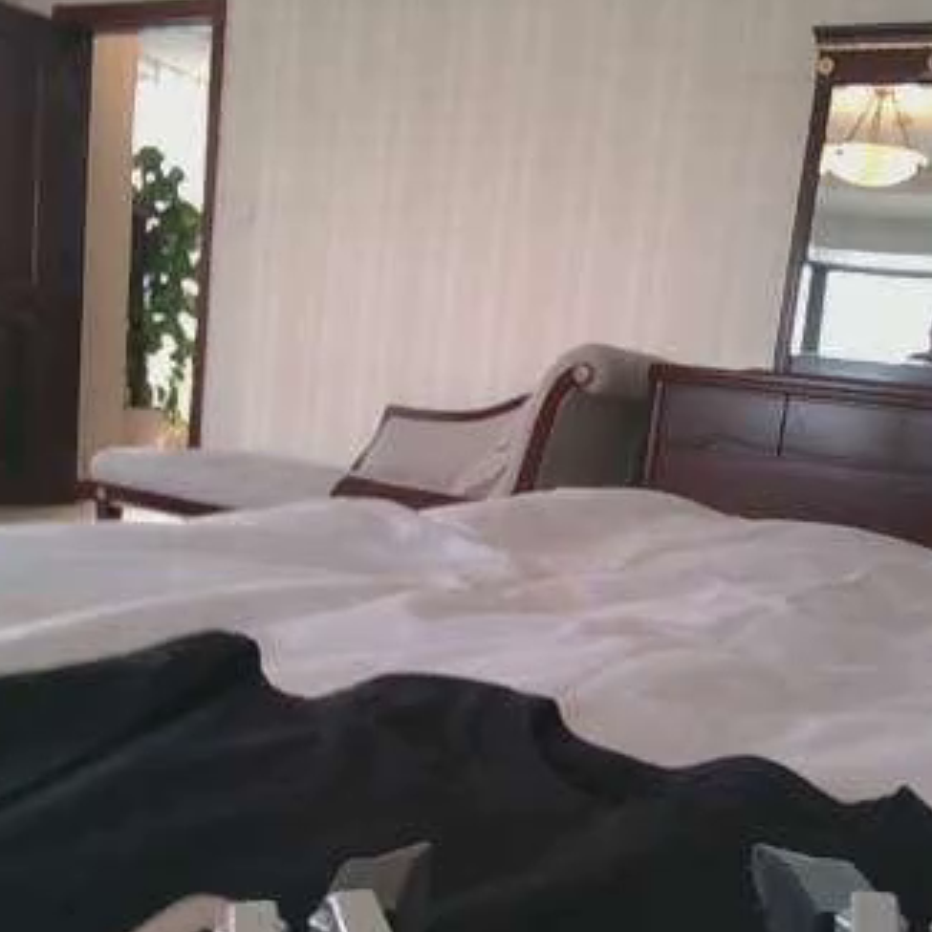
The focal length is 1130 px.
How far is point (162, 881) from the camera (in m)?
0.32
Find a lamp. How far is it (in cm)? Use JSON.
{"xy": [864, 159], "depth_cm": 321.1}
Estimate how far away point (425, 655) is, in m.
0.61
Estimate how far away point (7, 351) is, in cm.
456.5
